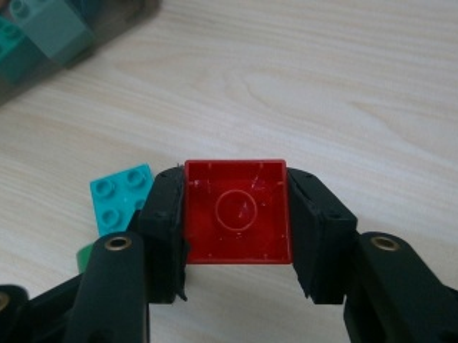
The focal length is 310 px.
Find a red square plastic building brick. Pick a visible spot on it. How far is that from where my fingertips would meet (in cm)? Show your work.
Where the fingertips would meet: pixel (231, 189), depth: about 11.2 cm
Red square plastic building brick: pixel (236, 212), depth: about 9.6 cm
Forward = object depth - fingertip depth = 9.6 - 11.2 = -1.6 cm
Right of the fingertips: about 0.0 cm
Down from the fingertips: about 0.6 cm
Straight-line distance = sqrt(forward^2 + right^2 + down^2) = sqrt((-1.6)^2 + 0.0^2 + 0.6^2) = 1.7 cm
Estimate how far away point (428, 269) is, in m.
0.060
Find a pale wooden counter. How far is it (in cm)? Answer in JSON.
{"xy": [368, 92], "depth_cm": 19.2}
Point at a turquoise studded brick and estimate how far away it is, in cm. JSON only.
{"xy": [119, 196], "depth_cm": 15.4}
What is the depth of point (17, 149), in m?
0.192
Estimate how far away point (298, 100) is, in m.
0.193
